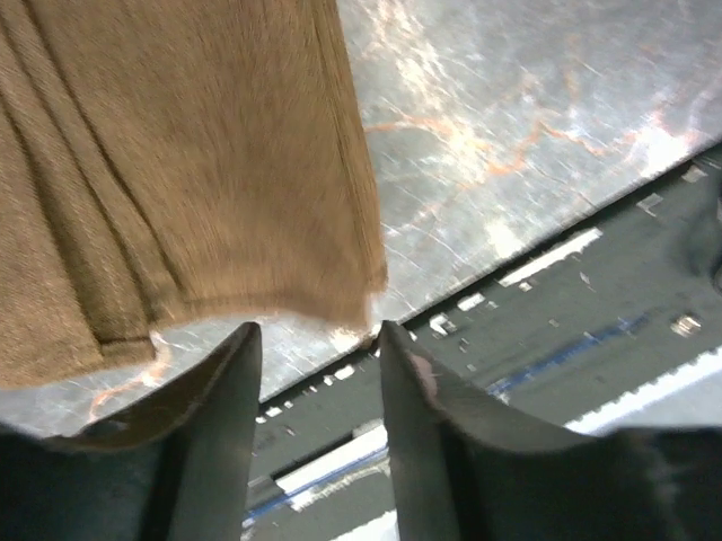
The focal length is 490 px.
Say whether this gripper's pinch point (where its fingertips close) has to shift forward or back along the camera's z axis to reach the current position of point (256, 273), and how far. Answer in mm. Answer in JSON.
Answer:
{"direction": "forward", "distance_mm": 39}

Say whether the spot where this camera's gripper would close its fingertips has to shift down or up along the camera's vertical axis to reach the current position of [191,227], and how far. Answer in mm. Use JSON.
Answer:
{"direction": "up", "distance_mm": 35}

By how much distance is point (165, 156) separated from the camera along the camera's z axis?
0.159m

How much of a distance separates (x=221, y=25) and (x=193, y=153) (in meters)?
0.041

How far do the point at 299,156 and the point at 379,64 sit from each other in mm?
40

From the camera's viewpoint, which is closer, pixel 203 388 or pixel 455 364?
pixel 203 388

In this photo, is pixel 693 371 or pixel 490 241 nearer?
pixel 490 241

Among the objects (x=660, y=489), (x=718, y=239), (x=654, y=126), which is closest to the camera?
(x=660, y=489)

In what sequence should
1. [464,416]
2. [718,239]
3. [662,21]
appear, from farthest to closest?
[718,239] > [662,21] > [464,416]

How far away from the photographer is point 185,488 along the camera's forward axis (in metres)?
0.063

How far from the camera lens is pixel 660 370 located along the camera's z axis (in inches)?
10.57

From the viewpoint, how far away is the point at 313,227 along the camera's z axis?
181 millimetres

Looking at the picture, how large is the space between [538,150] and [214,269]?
13.2 centimetres

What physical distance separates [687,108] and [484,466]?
0.199 m

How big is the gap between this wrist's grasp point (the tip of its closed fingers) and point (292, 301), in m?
0.053

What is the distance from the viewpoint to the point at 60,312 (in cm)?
17.0

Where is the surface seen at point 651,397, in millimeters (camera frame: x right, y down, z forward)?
(160, 70, 281)

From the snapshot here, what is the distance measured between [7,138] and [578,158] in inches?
7.95

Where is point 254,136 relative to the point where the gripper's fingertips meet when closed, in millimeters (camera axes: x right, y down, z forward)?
(-23, -64, 12)

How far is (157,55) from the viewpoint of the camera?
0.472 ft

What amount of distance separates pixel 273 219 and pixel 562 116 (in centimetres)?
11.4

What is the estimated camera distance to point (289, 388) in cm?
23.3

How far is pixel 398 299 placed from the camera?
0.217 m

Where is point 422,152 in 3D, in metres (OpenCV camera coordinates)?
(0.022, -0.044, 0.183)

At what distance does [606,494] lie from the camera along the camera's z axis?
0.119ft

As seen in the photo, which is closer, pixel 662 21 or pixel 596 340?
pixel 662 21

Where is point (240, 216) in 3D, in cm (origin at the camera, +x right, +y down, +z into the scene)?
(-4.4, -2.0, 17.5)
